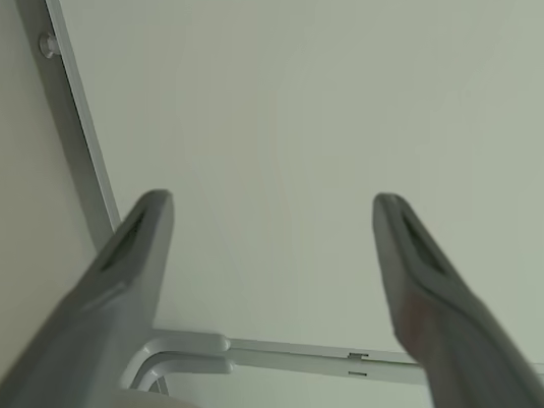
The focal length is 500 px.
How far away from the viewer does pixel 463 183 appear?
646mm

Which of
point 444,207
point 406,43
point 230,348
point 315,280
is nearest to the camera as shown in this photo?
point 406,43

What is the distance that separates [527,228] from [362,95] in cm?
28.8

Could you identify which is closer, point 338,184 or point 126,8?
point 126,8

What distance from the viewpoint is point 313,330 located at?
0.86 m

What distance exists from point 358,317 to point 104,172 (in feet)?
1.51

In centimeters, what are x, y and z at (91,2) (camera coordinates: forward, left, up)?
(58.4, 21.9, 24.4)

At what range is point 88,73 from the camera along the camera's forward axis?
25.28 inches

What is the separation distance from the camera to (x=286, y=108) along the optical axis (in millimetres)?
627

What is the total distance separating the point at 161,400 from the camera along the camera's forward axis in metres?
0.68

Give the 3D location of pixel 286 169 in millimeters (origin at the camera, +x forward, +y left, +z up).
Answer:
(679, -19, 48)

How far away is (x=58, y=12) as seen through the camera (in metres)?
0.60

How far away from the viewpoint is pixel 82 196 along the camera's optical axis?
800mm

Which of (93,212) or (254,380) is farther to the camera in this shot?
(254,380)

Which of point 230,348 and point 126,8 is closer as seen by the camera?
point 126,8

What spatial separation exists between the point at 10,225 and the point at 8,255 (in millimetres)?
40

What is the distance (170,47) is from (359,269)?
16.52 inches

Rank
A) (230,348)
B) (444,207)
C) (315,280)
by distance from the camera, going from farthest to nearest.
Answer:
(230,348) → (315,280) → (444,207)

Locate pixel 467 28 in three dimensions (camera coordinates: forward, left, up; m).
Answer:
(0.531, -0.209, 0.188)

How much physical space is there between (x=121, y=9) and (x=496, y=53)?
43.3 cm

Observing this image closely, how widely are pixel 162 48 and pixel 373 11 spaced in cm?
25.6

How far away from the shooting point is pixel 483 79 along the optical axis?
56.0 centimetres

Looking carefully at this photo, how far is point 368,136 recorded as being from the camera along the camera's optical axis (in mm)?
631
